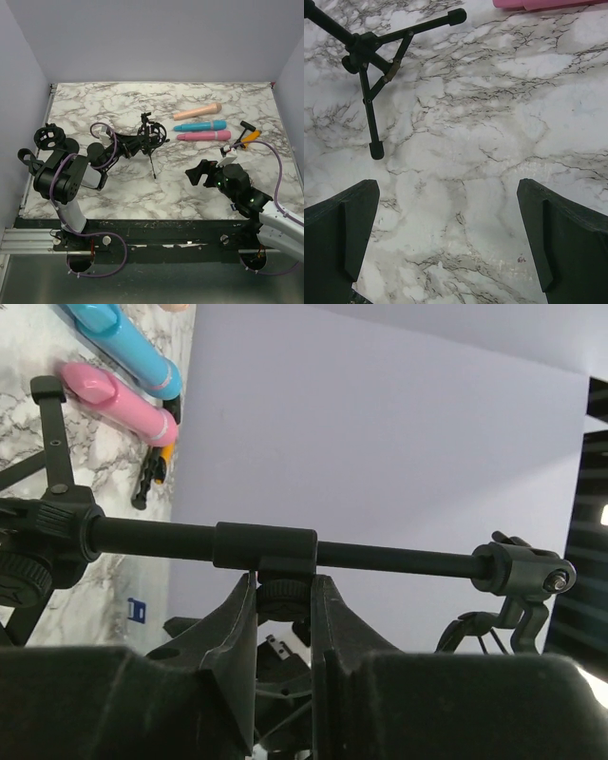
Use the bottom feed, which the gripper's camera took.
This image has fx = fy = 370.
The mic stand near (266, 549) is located 0.017m from the end effector's fingertips.
